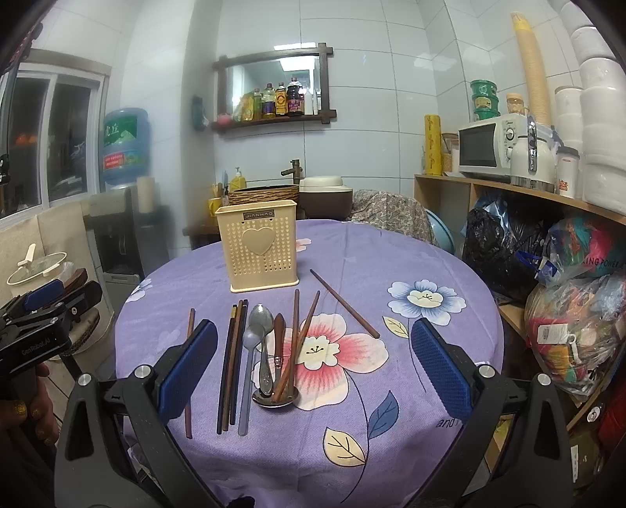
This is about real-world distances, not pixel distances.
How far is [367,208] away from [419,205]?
243 millimetres

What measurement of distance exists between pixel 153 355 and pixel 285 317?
0.682 ft

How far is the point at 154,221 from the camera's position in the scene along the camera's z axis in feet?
3.064

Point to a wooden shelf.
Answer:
[528,192]

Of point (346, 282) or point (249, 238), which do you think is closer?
point (249, 238)

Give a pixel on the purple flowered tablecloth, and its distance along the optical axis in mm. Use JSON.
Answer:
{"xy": [372, 254], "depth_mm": 585}

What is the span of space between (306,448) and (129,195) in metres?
1.124

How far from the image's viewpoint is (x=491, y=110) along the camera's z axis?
0.729 metres

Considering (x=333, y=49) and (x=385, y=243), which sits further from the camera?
(x=333, y=49)

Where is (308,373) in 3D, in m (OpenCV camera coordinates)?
(-0.006, 0.137, 0.246)

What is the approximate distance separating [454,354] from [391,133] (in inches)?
59.91

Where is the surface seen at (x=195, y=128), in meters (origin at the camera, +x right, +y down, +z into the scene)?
(-0.660, -0.686, 1.092)

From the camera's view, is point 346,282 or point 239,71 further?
point 239,71

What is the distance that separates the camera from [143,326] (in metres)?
0.314

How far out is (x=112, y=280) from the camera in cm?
92.0

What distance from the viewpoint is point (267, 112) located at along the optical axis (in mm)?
1215

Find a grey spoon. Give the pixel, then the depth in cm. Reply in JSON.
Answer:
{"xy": [249, 371], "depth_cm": 24.8}

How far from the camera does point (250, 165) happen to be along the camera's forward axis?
1.404 metres

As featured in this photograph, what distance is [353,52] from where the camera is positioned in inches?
44.65

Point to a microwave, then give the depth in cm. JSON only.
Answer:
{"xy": [489, 145], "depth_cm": 71.2}

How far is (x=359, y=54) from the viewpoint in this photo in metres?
1.135

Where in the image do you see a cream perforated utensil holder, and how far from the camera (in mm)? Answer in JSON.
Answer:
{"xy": [258, 246], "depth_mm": 414}
